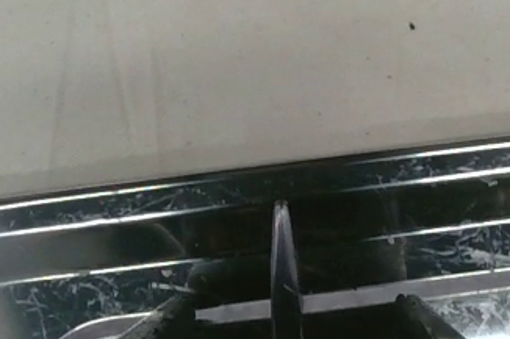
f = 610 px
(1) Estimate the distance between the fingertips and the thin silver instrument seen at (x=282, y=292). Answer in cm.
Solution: About 0.5 cm.
